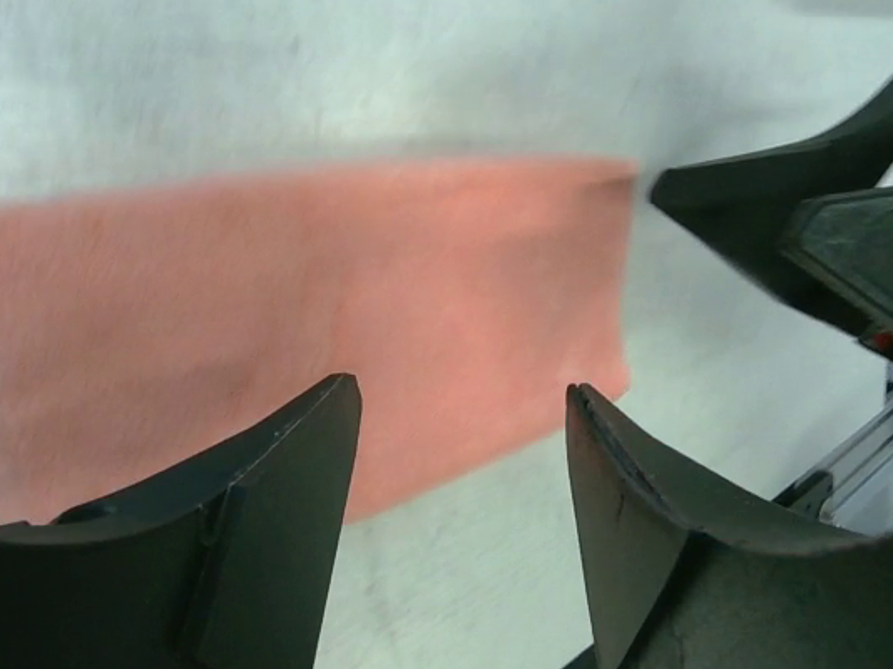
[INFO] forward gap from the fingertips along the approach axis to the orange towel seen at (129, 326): 0.040 metres
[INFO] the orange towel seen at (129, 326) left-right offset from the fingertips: 0.102 metres left
